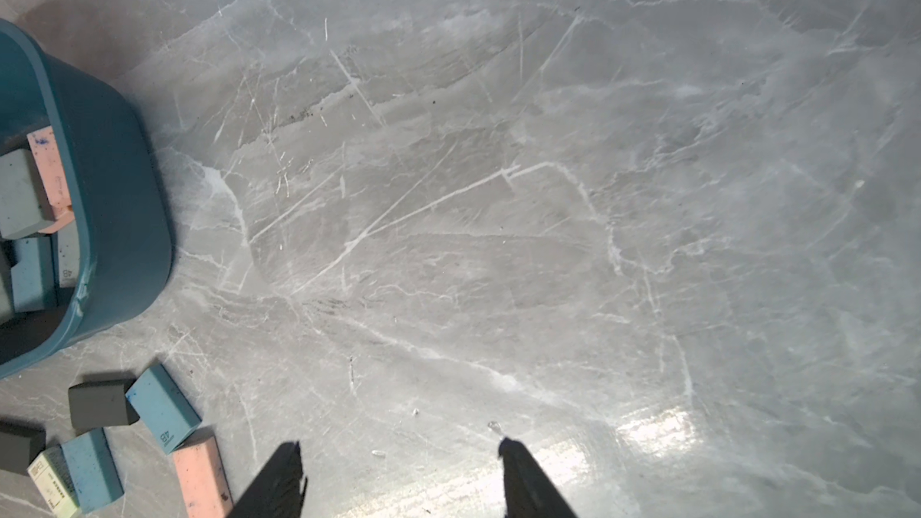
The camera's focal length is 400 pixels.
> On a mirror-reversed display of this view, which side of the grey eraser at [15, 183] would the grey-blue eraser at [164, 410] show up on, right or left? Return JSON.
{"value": "left"}
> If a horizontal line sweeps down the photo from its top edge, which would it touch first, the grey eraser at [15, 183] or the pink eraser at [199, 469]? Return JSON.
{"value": "the grey eraser"}
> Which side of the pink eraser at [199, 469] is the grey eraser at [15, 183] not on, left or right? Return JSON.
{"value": "right"}
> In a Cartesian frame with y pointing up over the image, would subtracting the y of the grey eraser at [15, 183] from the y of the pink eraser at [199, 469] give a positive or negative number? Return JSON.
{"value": "negative"}
